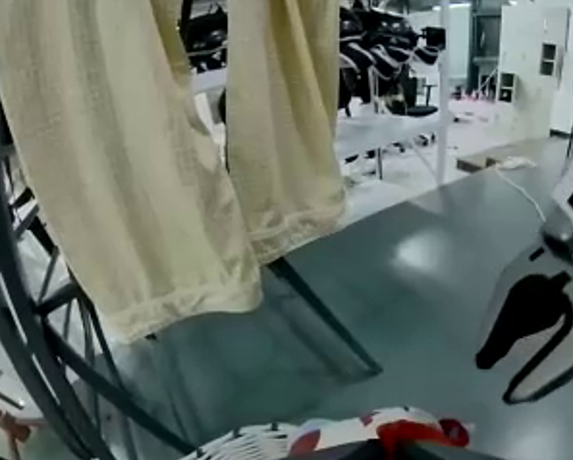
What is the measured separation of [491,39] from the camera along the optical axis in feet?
11.56

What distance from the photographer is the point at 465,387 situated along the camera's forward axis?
55.0 centimetres

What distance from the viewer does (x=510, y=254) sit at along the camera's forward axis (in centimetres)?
93.5

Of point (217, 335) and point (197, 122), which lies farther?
point (217, 335)

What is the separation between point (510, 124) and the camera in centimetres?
320.6

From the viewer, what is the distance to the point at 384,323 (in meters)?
0.81

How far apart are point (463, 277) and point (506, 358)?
0.37 metres

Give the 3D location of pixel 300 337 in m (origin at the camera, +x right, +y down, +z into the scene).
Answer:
(0.031, 0.324, 0.861)

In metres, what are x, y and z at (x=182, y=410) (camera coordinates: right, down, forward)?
(-0.322, 0.482, 0.742)

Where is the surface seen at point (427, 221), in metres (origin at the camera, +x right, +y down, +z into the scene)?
(0.649, -0.061, 1.274)

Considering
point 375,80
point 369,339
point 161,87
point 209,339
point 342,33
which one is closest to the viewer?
point 161,87

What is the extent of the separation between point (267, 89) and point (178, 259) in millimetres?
189

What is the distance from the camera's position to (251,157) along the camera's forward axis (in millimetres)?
320

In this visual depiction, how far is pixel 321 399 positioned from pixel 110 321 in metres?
0.56

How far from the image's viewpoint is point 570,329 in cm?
12.3

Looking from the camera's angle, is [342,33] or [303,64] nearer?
[303,64]

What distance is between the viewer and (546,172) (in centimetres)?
156.6

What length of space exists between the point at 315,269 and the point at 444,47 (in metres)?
1.21

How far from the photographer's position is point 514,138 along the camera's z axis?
9.953 feet

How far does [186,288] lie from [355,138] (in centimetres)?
129.4

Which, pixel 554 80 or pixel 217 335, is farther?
pixel 554 80

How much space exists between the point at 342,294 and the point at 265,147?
75.6 centimetres

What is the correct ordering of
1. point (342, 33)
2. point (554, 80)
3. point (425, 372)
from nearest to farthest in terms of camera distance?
point (425, 372) → point (342, 33) → point (554, 80)
